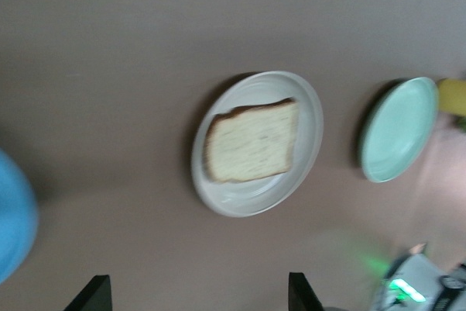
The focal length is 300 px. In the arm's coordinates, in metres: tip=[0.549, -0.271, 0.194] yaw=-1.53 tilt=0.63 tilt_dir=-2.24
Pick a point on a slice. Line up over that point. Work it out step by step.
Slice: at (253, 140)
Where the gripper would land: (117, 149)
Error right in the image ≈ 0.165 m
Error up in the image ≈ -0.021 m, ignoring height (the point only appears above the landing spot because of the viewpoint)
Image right, in the arm's axes = (cos(yaw), sin(yaw)) = (cos(-1.53), sin(-1.53)) = (0.041, -0.999)
Image up, in the arm's axes = (-sin(yaw), cos(yaw)) = (0.999, 0.041)
Move = error right × image right + error up × image up = 0.165 × (0.041, -0.999) + (-0.021) × (0.999, 0.041) = (-0.014, -0.166) m
Goal = tip + move = (0.549, -0.271) + (-0.014, -0.166) = (0.535, -0.437) m
Length of the move = √((-0.014)² + (-0.166)²) = 0.167 m
Lined up before the move (within 0.02 m)? 0.167 ≥ 0.02, so no
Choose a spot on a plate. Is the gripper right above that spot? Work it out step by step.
Plate: at (305, 143)
Where the gripper would land: (117, 149)
Error right in the image ≈ 0.259 m
Error up in the image ≈ -0.047 m
Image right, in the arm's axes = (cos(yaw), sin(yaw)) = (cos(-1.53), sin(-1.53)) = (0.041, -0.999)
Image up, in the arm's axes = (-sin(yaw), cos(yaw)) = (0.999, 0.041)
Move = error right × image right + error up × image up = 0.259 × (0.041, -0.999) + (-0.047) × (0.999, 0.041) = (-0.036, -0.261) m
Goal = tip + move = (0.549, -0.271) + (-0.036, -0.261) = (0.513, -0.532) m
Length of the move = √((-0.036)² + (-0.261)²) = 0.263 m
Lined up (within 0.02 m)? 0.263 ≥ 0.02, so no
